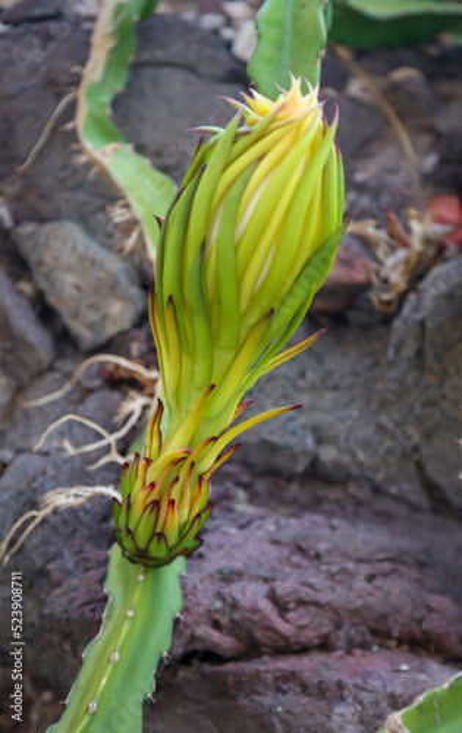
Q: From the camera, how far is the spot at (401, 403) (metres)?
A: 0.655 meters
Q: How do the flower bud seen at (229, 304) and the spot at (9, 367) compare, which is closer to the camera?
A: The flower bud seen at (229, 304)
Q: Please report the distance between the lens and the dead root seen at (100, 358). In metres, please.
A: 0.625 meters
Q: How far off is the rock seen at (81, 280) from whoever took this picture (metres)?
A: 0.706 meters
